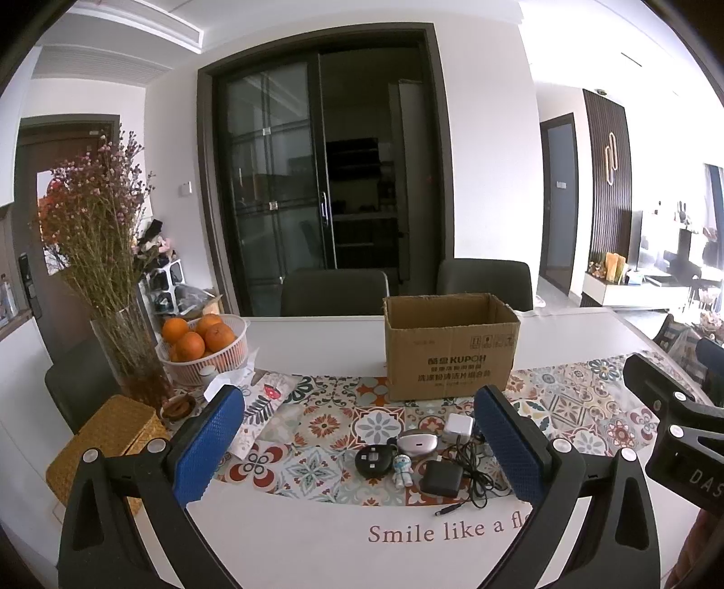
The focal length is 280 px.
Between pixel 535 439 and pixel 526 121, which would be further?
pixel 526 121

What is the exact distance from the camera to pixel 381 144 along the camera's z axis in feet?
5.166

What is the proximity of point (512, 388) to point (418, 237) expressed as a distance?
1.408 meters

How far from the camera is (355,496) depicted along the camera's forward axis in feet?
1.048

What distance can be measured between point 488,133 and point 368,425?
1593 mm

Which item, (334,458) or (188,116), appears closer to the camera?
(334,458)

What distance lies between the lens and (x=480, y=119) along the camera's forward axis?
1.197 metres

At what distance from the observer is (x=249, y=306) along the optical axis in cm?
196.8

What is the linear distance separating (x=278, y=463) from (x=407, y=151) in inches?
68.42

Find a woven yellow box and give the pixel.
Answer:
(107, 442)

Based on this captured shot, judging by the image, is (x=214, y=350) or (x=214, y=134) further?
(x=214, y=134)

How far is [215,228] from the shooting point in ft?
5.384

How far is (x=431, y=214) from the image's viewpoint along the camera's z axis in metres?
1.665

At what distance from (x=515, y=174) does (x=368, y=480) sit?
5.467ft

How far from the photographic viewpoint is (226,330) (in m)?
0.581

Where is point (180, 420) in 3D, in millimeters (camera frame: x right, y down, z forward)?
(-346, 216, 426)

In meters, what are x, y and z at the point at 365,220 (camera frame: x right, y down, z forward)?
(0.047, -0.598, 1.833)

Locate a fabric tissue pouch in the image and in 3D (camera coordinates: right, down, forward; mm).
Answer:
(267, 399), at (-162, 161, 457)

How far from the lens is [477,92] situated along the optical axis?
112.6 centimetres
